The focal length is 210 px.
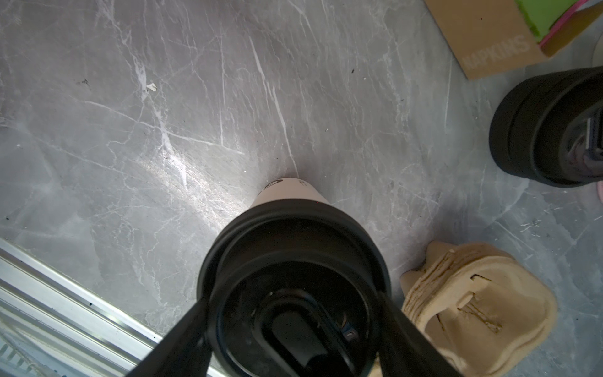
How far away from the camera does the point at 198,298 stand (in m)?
0.09

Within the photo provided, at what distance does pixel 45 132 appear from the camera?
182mm

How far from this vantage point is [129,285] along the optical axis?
8.59 inches

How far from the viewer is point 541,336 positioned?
17.8 cm

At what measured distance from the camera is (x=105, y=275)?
214 mm

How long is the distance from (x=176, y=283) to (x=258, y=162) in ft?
0.48

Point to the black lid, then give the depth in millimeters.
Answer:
(294, 248), 75 millimeters

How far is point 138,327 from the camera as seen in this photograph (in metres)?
0.23

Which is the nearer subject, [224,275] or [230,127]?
[224,275]

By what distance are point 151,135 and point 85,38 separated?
8.1 cm

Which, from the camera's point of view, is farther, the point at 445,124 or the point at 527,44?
the point at 445,124

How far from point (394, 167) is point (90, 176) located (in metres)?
0.28

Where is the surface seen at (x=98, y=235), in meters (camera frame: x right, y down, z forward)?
(-0.190, 0.047, 0.205)

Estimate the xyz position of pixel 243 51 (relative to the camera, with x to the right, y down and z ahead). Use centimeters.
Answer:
(-4.3, -10.3, 17.7)

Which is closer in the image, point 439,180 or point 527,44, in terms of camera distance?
point 527,44

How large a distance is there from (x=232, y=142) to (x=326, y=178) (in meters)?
0.09

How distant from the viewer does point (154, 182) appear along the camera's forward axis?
0.20 meters

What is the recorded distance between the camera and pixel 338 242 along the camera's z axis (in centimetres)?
8.4
